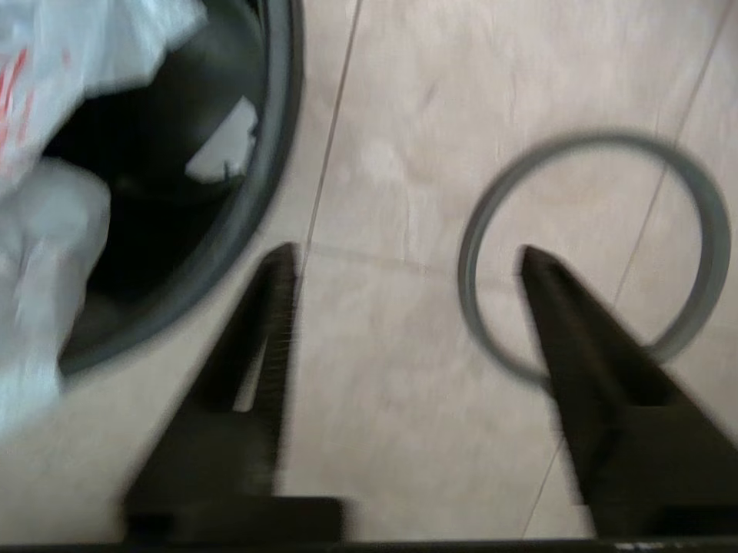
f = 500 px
By my estimate, the bin at (234, 248) is 19.2 cm from the camera.
Checking the point at (632, 289) against the point at (93, 79), the farther from the camera turns out to be the point at (632, 289).
The depth at the point at (11, 326) is 18.6 cm.
The distance between the camera and the point at (702, 96) comes out to 42.1 cm.
The point at (536, 450) is at a depth of 52.8 cm.
Ranking the point at (371, 279) and the point at (236, 76) by depth, the farther comes out as the point at (371, 279).
